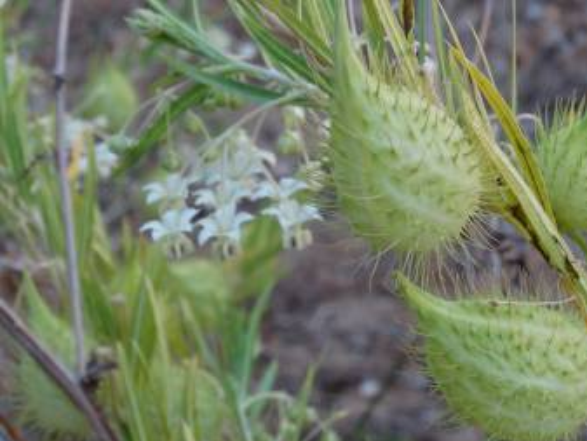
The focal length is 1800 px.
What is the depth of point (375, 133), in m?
0.422
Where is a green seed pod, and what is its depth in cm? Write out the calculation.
Position in the image: (399, 162)
Edge pixels: (340, 27), (446, 246)
Span in pixels = √((446 − 340)² + (246 − 27)²) = 243 px
Real span ≈ 5.8 cm
Distance from the camera = focal length × real span ÷ span in pixels = 1800 × 5.8 ÷ 243 = 43.0 cm
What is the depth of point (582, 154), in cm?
45.4
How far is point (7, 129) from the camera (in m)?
0.607
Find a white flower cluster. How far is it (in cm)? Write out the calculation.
Position in the image: (227, 201)
Edge pixels: (141, 227), (310, 189)
Span in pixels = √((310 − 141)² + (227 − 189)²) = 173 px
Real span ≈ 5.2 cm
Distance from the camera = focal length × real span ÷ span in pixels = 1800 × 5.2 ÷ 173 = 54.1 cm
